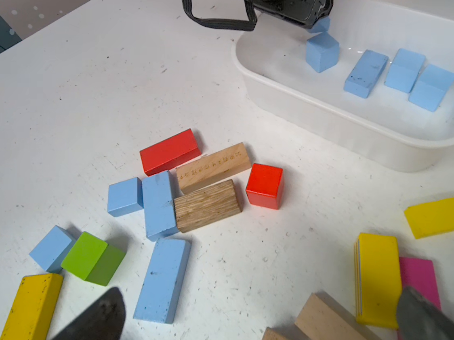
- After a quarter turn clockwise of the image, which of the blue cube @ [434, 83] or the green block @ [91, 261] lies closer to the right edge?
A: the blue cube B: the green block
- A
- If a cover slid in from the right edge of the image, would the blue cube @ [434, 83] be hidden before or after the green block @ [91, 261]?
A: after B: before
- B
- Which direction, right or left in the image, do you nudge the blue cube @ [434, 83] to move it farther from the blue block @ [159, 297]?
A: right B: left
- A
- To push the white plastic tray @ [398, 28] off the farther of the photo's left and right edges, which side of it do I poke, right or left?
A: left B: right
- B
